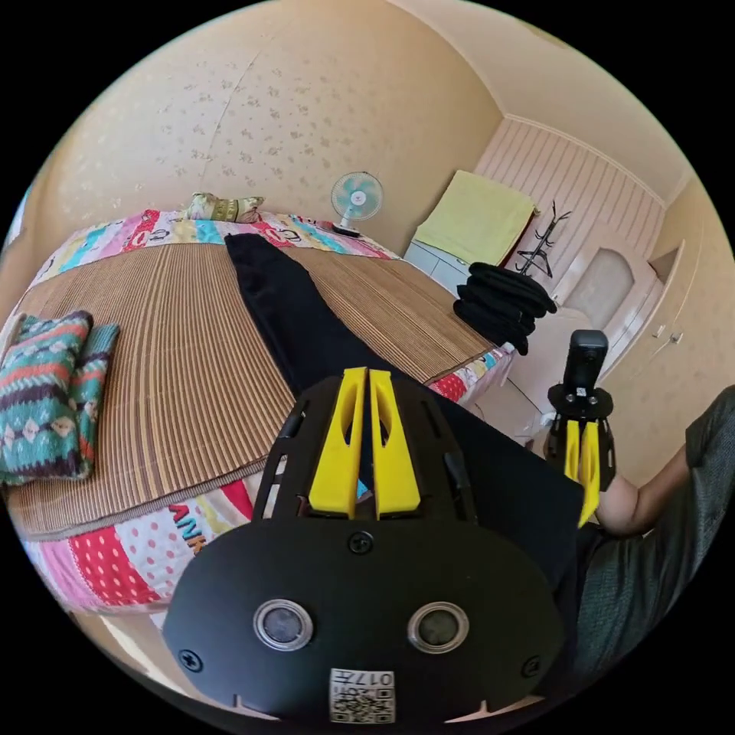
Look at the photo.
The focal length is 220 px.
Is the distance from the camera to point column 289, row 317 greater than the distance to point column 443, row 366? Format: JSON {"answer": false}
Is the distance from the camera to point column 393, row 236 greater than the distance to point column 241, row 272? Format: JSON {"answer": true}
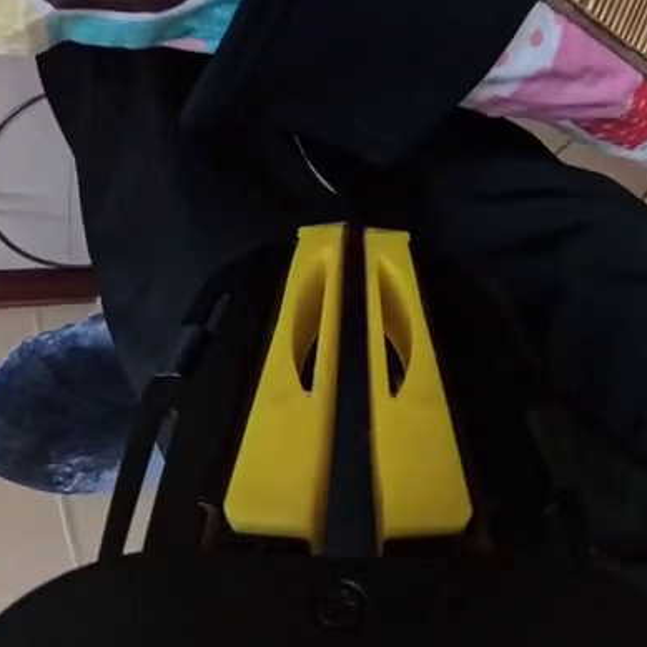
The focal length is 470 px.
Is the distance from the camera to point column 24, row 433 greater than the distance to point column 188, row 508? Format: JSON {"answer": true}
Is the distance from the camera to point column 463, row 40 greater than the distance to point column 411, row 511? Format: JSON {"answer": true}
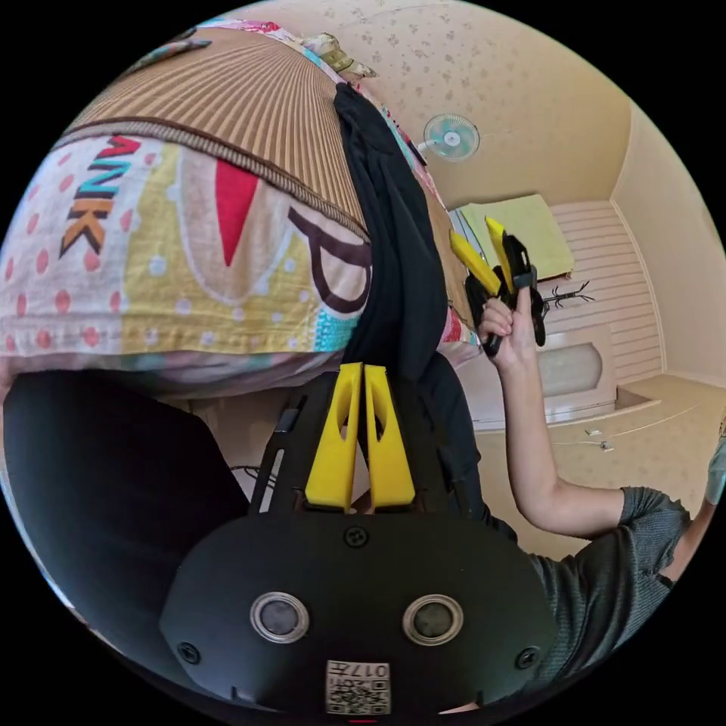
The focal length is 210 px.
Is the distance from the camera to point column 296, row 445 greater than the distance to point column 360, row 200? Format: JSON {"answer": false}
Is the distance from the camera to point column 275, row 225 greater than the distance to point column 190, row 292? Format: JSON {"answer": true}
